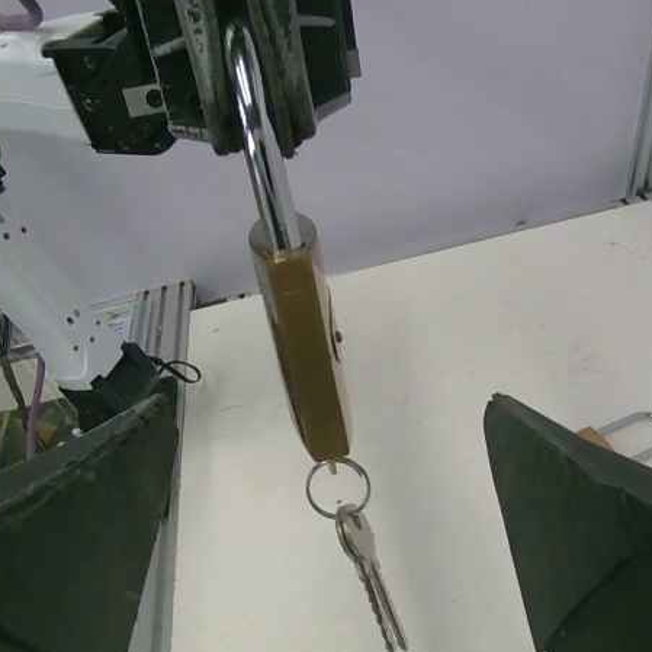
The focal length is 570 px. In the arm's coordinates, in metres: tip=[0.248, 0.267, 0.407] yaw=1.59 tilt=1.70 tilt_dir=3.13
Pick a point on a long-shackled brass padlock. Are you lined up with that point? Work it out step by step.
Long-shackled brass padlock: at (282, 237)
Going straight down, the gripper lands at: (332, 406)
Error right in the picture ≈ -0.002 m
Error up in the picture ≈ 0.009 m
Picture right, in the arm's axes = (cos(yaw), sin(yaw)) = (cos(1.59), sin(1.59)) = (-0.019, 1.000)
Picture up, in the arm's axes = (-sin(yaw), cos(yaw)) = (-1.000, -0.019)
Move = error right × picture right + error up × picture up = -0.002 × (-0.019, 1.000) + 0.009 × (-1.000, -0.019) = (-0.009, -0.002) m
Goal = tip + move = (0.248, 0.267) + (-0.009, -0.002) = (0.239, 0.265) m
Distance to move = √((-0.009)² + (-0.002)²) = 0.009 m
Lined up (within 0.02 m)? 0.009 < 0.02, so yes
